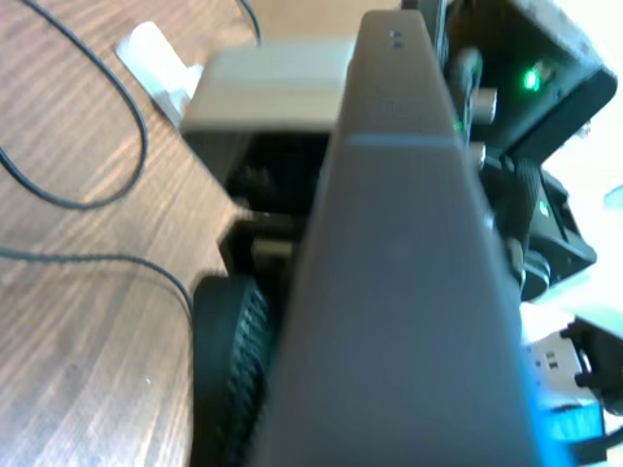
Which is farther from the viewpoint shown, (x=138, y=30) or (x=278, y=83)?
(x=138, y=30)

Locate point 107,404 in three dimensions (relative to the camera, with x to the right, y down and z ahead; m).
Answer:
(-0.156, 0.131, 0.338)

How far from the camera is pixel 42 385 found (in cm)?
30.1

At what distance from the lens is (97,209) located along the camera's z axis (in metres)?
0.38

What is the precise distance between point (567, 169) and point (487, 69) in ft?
2.99

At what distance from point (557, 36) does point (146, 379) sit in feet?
1.25

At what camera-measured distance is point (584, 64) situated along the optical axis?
0.473 feet

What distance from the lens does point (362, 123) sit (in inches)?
2.73

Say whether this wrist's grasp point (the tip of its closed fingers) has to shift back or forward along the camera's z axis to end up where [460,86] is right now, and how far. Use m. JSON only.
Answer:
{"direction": "forward", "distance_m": 0.049}

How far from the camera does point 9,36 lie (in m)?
0.35

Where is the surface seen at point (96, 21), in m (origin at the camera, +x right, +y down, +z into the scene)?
(-0.210, -0.209, 0.435)

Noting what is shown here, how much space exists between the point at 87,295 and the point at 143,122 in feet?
0.63

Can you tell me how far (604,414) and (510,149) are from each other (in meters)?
0.31

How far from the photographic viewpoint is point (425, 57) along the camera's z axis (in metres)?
0.08

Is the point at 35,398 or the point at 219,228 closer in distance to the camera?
the point at 35,398

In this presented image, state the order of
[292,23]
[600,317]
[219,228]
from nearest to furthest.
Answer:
[600,317]
[219,228]
[292,23]

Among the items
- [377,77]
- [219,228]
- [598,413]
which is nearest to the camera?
[377,77]

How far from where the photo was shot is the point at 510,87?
152 millimetres

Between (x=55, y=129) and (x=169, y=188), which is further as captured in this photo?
(x=169, y=188)

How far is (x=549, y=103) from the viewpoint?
0.515ft

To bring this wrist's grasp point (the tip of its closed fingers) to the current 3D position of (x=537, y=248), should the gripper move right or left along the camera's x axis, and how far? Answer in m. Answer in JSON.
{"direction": "right", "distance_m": 0.104}

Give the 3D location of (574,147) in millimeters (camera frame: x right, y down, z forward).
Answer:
(571, -188, 860)

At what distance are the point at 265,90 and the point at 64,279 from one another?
307mm

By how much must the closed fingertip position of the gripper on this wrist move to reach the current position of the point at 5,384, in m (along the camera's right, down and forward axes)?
(-0.199, 0.061, 0.188)

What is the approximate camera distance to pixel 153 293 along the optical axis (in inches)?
16.08

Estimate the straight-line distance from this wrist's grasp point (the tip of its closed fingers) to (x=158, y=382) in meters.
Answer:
0.34

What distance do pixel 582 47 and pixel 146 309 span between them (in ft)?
1.24
